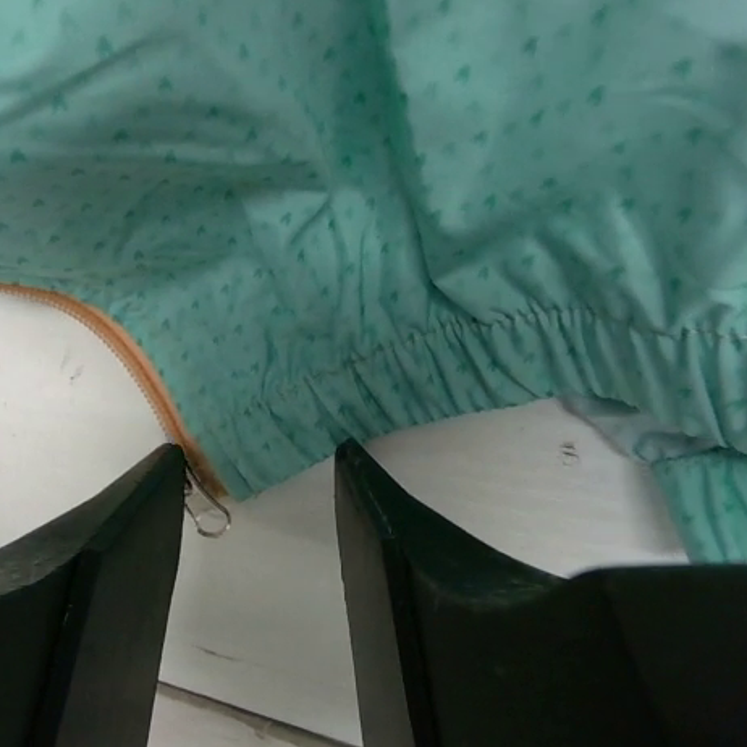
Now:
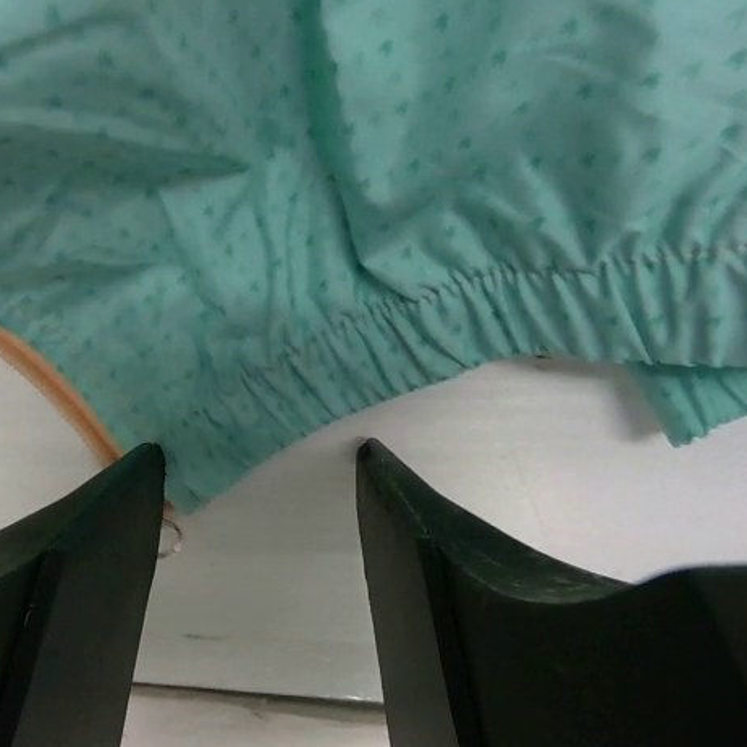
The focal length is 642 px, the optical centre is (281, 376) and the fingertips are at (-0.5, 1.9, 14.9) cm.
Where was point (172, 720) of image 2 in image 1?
[187, 722]
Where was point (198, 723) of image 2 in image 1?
[208, 730]
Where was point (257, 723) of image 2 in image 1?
[259, 743]
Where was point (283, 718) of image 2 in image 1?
[282, 744]
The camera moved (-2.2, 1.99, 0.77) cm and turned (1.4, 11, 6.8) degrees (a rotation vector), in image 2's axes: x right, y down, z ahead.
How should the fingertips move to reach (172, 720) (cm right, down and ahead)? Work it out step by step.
Match in image 1: (187, 722)
Lens distortion: small
Corrected for the turn = (187, 722) rotated by (-1.4, -11, -6.8) degrees = (100, 775)
Parallax in x = 100 - 172 = -72 px
Pixels from centre = 100 - 281 = -181 px
Depth = (focal length * move right - pixels from centre * move ahead) / parallax = (642 * (-2.2) - (-181) * 0.77) / (-72) = (-1412.4 - (-139.37)) / (-72) = -1273.03 / (-72) = 17.7 cm
Right of the camera = (x - centre x) * depth / focal length = (172 - 281) * 17.7 / 642 = -3.0 cm
Down from the camera = (y - centre y) * depth / focal length = (720 - 376) * 17.7 / 642 = 9.5 cm
Offset = (right, down, depth) - fingertips = (-3.0, 9.5, 17.7) - (-0.5, 1.9, 14.9) = (-2.5, 7.6, 2.8) cm
If I closed now, would that point be between the fingertips? no
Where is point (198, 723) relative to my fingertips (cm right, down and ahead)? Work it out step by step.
Match in image 1: (208, 730)
Lens distortion: small
Corrected for the turn = (208, 730) rotated by (-1.4, -11, -6.8) degrees = (124, 778)
Parallax in x = 124 - 198 = -74 px
Pixels from centre = 124 - 281 = -157 px
Depth = (focal length * move right - pixels from centre * move ahead) / parallax = (642 * (-2.2) - (-157) * 0.77) / (-74) = (-1412.4 - (-120.89)) / (-74) = -1291.51 / (-74) = 17.5 cm
Right of the camera = (x - centre x) * depth / focal length = (198 - 281) * 17.5 / 642 = -2.3 cm
Down from the camera = (y - centre y) * depth / focal length = (723 - 376) * 17.5 / 642 = 9.5 cm
Offset = (right, down, depth) - fingertips = (-2.3, 9.5, 17.5) - (-0.5, 1.9, 14.9) = (-1.8, 7.6, 2.6) cm
If I closed now, would that point be between the fingertips? no
